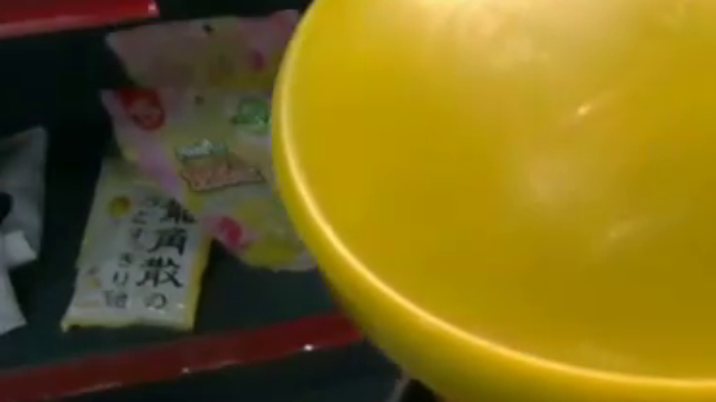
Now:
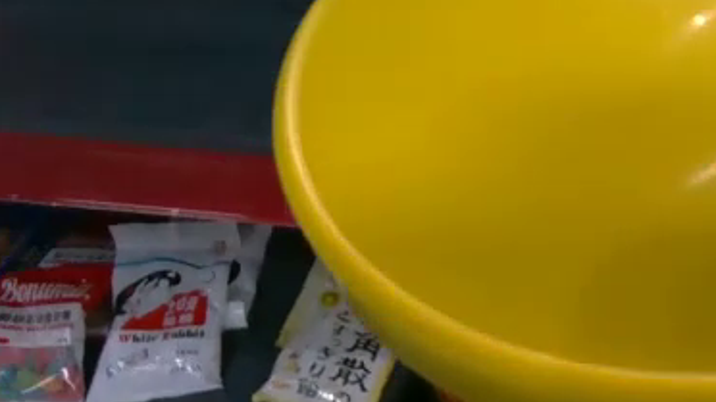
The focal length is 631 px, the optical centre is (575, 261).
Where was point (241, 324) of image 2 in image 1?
[29, 256]
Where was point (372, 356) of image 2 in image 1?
[179, 250]
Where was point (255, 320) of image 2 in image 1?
[45, 249]
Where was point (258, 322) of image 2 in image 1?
[49, 249]
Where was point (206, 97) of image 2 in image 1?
out of view
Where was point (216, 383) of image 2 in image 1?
[16, 322]
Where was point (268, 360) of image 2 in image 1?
[69, 283]
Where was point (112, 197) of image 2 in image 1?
out of view
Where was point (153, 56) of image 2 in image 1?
out of view
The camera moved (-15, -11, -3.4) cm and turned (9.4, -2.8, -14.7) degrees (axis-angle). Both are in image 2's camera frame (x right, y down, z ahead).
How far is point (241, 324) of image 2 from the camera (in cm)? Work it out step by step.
Same point in image 1: (29, 256)
Lens distortion: small
Without the rotation = (29, 256) rotated by (-9.4, 2.8, 14.7) degrees = (88, 228)
Disparity in x = 88 - 241 = -153 px
Pixels from centre = 88 - 575 = -487 px
Depth = (focal length * move right - pixels from centre * move ahead) / disparity = (631 * (-15) - (-487) * (-3.4)) / (-153) = (-9465 - 1655.8) / (-153) = -11120.8 / (-153) = 72.7 cm
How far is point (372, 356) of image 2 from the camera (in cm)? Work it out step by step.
Same point in image 1: (179, 250)
Lens distortion: small
Without the rotation = (179, 250) rotated by (-9.4, 2.8, 14.7) degrees = (223, 258)
Disparity in x = 223 - 372 = -149 px
Pixels from centre = 223 - 575 = -352 px
Depth = (focal length * move right - pixels from centre * move ahead) / disparity = (631 * (-15) - (-352) * (-3.4)) / (-149) = (-9465 - 1196.8) / (-149) = -10661.8 / (-149) = 71.6 cm
